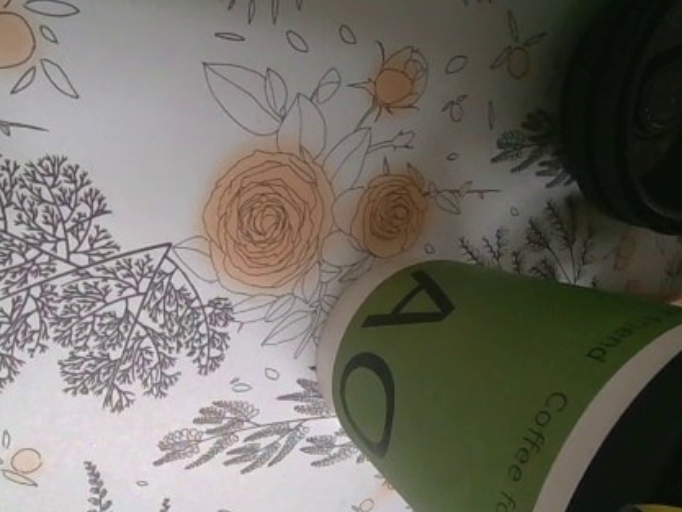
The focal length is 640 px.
Question: Compute the depth difference, pixel (498, 275) minus the takeout coffee located at (476, 435).
[A] 6.9 cm [B] 4.2 cm [C] 2.6 cm [D] 11.3 cm
Answer: [B]

Question: What's the camera depth reading for pixel (15, 332)?
[A] 14.8 cm [B] 6.9 cm
Answer: [A]

Question: What depth would a depth sensor at the camera report for pixel (206, 100)?
[A] 5.8 cm [B] 16.1 cm [C] 9.7 cm
Answer: [B]

Question: What is the distance between the takeout coffee located at (476, 435) and pixel (520, 489), measured point to point?
[A] 3.0 cm [B] 1.6 cm
Answer: [B]

Question: what's the real distance pixel (15, 332) to pixel (520, 485)
[A] 7.5 cm [B] 11.9 cm
Answer: [B]

